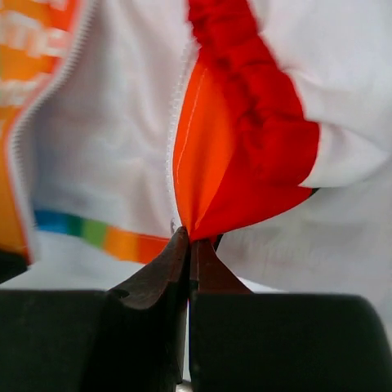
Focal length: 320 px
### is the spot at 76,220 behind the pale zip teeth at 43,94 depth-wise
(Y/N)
Y

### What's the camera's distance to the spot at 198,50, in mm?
About 197 millimeters from the camera.

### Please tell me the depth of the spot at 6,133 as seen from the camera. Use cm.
Roughly 23.2 centimeters.

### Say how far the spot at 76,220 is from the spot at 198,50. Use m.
~0.171 meters

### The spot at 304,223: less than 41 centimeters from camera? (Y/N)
Y

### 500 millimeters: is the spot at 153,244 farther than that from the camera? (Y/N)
N

